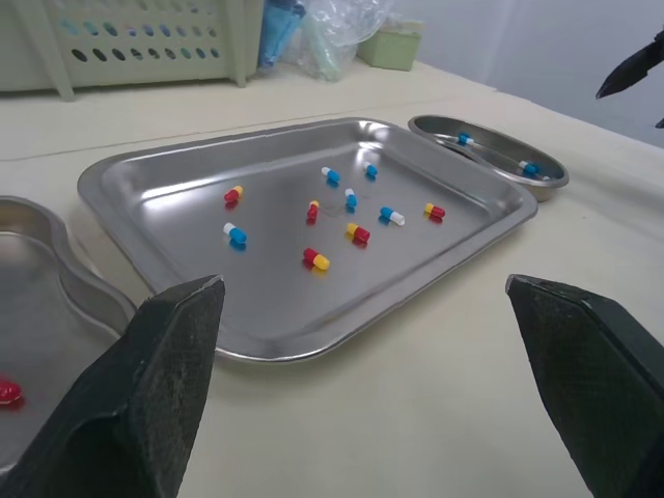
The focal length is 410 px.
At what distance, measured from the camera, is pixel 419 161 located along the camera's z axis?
40.5 centimetres

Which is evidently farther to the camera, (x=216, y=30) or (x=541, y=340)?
(x=216, y=30)

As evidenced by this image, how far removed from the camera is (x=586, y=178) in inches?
18.13

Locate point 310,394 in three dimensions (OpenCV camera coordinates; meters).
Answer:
(-0.011, 0.065, 0.180)

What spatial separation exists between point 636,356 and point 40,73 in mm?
474

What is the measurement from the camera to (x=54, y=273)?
0.647 feet

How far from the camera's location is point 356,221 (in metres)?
0.31

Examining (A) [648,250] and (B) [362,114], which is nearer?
(A) [648,250]

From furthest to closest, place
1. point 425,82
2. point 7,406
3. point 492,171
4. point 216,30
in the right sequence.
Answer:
point 425,82 > point 216,30 > point 492,171 > point 7,406

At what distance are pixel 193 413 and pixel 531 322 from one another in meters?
0.07

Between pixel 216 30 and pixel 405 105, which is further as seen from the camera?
pixel 405 105

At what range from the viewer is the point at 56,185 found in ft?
0.90

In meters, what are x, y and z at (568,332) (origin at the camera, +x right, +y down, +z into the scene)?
(0.045, 0.016, 0.078)

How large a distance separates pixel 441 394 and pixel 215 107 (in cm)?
38.4

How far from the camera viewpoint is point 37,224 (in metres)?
0.21

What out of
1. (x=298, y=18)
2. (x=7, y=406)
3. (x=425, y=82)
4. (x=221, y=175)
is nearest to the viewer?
(x=7, y=406)

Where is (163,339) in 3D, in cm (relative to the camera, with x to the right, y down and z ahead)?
(-2.8, 1.5, 6.6)

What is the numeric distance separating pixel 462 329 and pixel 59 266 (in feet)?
0.68

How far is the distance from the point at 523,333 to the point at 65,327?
183 mm

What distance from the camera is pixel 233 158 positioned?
325mm

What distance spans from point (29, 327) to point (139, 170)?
0.13 metres

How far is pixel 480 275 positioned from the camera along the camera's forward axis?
27.6 centimetres

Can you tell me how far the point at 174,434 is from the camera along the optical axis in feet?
0.23
